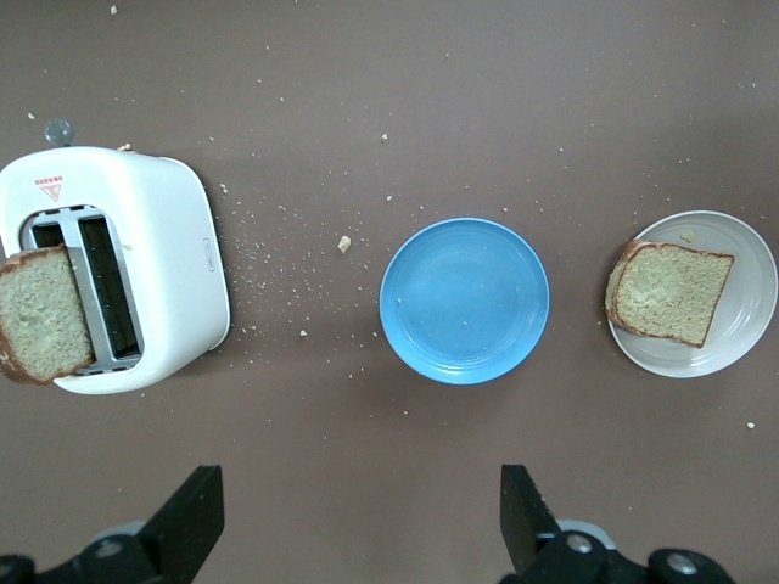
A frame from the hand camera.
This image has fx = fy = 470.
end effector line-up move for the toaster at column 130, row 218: left 0.216 metres, up 0.109 metres
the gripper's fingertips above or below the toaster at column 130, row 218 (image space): below
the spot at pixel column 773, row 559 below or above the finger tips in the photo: below
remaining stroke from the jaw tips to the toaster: 0.248 metres
